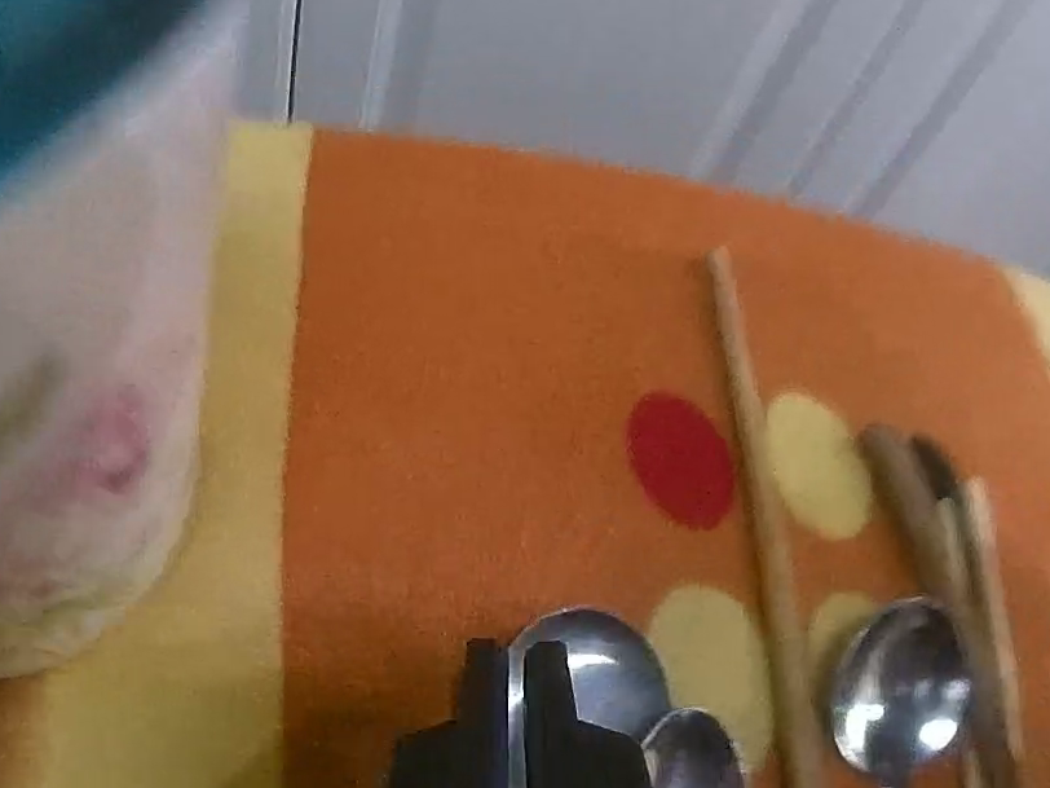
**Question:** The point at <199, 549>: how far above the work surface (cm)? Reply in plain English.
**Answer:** Its height is 0.0 cm.

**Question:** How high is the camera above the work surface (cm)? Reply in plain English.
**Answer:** It's 14.9 cm up.

